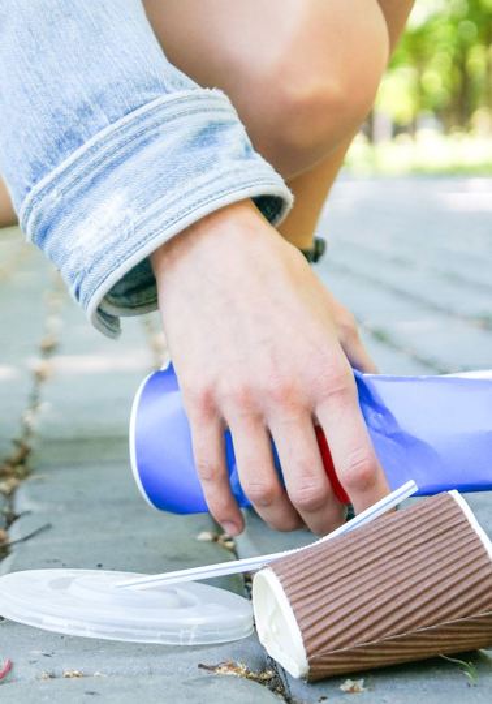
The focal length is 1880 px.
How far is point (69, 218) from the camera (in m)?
0.830
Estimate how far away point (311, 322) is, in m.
0.811
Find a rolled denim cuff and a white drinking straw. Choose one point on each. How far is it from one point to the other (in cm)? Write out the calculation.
Rolled denim cuff: pixel (145, 198), depth ≈ 81.8 cm
White drinking straw: pixel (264, 559), depth ≈ 84.3 cm
Gap across the image ≈ 16.8 cm
Depth gap = 84.3 - 81.8 = 2.5 cm
Total distance = √(gap across the image² + depth gap²) = √(16.8² + 2.5²) = 17.0 cm
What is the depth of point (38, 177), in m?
0.835
